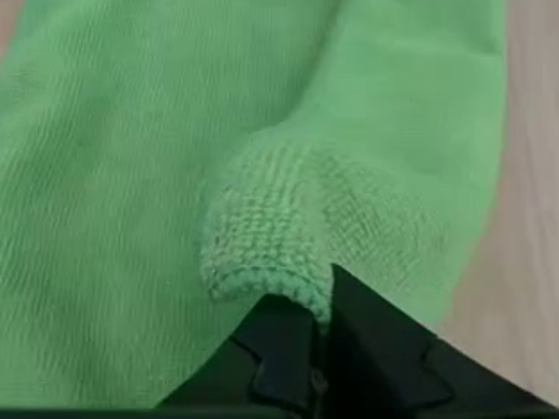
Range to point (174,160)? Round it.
22 cm from the camera.
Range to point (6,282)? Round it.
18 cm from the camera.
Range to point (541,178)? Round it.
25 cm from the camera.
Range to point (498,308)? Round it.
22 cm from the camera.
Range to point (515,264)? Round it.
22 cm from the camera.
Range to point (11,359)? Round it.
17 cm from the camera.
